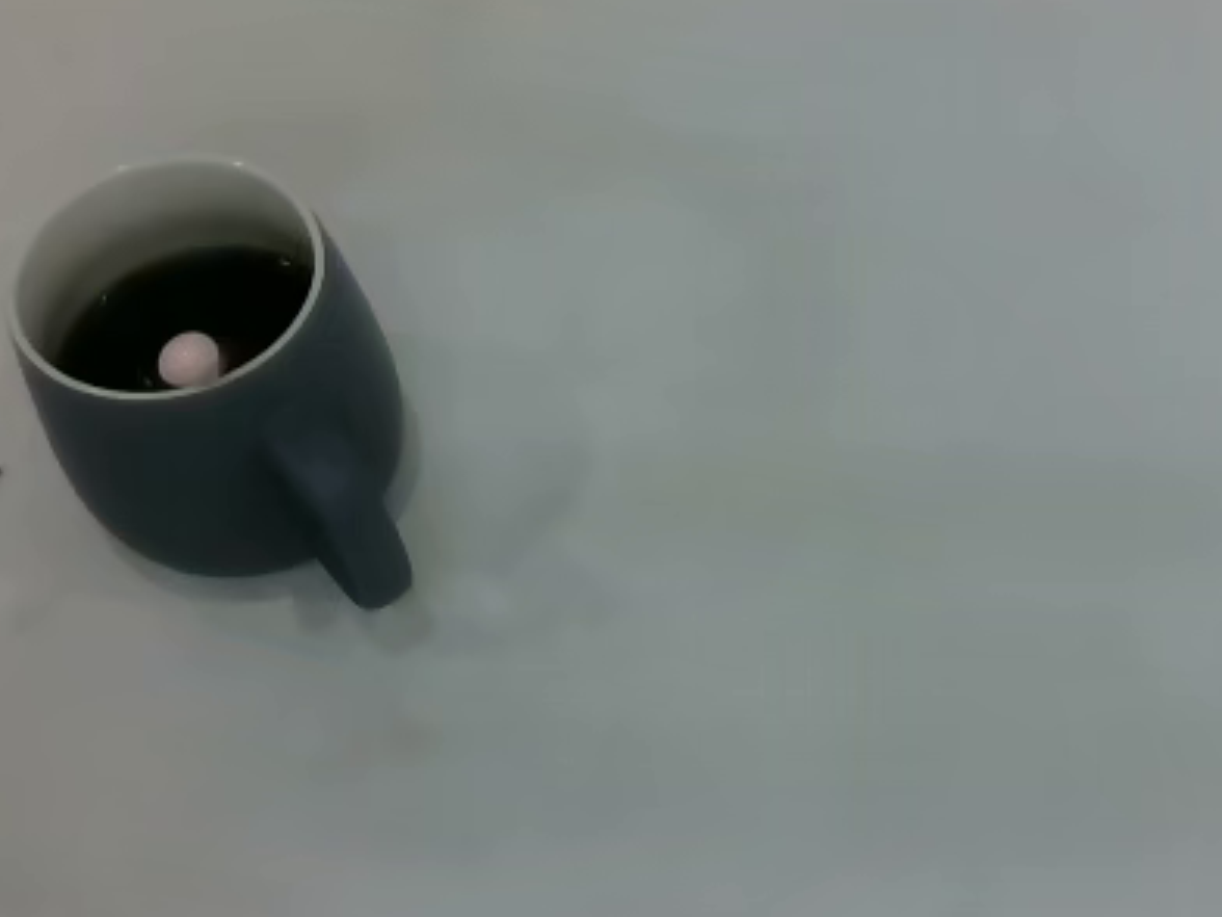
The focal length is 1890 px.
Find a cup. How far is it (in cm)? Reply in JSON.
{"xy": [254, 475], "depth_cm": 51.2}
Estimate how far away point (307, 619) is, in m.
0.536
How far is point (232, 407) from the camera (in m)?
0.490
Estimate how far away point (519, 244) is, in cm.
60.5
